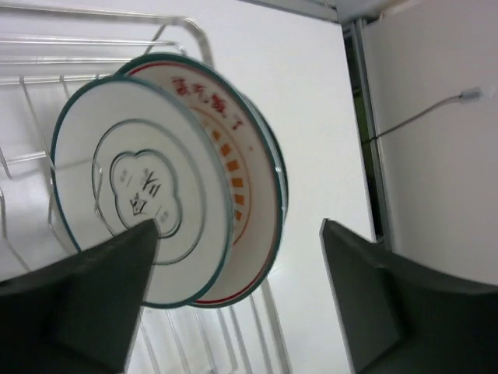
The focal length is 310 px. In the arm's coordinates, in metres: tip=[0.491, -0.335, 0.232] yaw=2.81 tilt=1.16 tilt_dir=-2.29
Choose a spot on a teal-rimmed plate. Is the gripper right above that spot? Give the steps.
Teal-rimmed plate: at (154, 153)
Where the gripper would land: (166, 227)
Error right in the picture ≈ -0.012 m
Error up in the picture ≈ 0.049 m
Picture right, in the arm's axes = (cos(yaw), sin(yaw)) = (cos(2.81), sin(2.81)) = (-0.946, 0.326)
Picture up, in the arm's axes = (-sin(yaw), cos(yaw)) = (-0.326, -0.946)
Move = error right · picture right + error up · picture up = -0.012 · (-0.946, 0.326) + 0.049 · (-0.326, -0.946) = (-0.005, -0.050) m
Target = tip + move = (0.491, -0.335) + (-0.005, -0.050) = (0.486, -0.385) m
Length of the move = √((-0.005)² + (-0.050)²) = 0.050 m
Lined up (within 0.02 m)? 0.050 ≥ 0.02, so no
